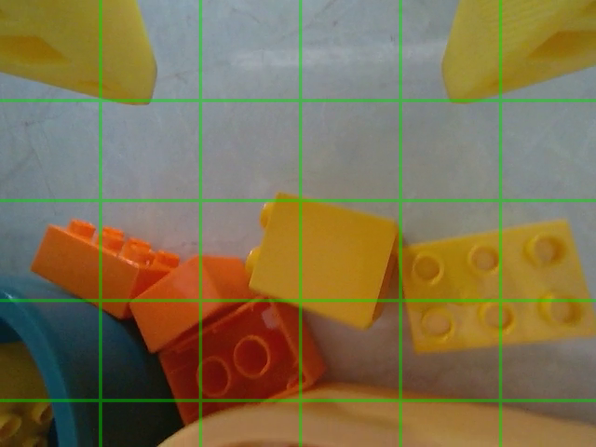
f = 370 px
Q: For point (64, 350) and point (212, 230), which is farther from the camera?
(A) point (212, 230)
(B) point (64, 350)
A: A
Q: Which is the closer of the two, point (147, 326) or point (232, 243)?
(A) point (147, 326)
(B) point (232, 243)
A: A
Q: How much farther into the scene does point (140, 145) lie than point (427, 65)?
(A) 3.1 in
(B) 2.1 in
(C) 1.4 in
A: C
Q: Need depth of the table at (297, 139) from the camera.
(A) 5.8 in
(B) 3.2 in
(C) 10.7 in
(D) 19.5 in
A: A
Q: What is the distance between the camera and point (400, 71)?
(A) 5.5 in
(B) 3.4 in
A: A
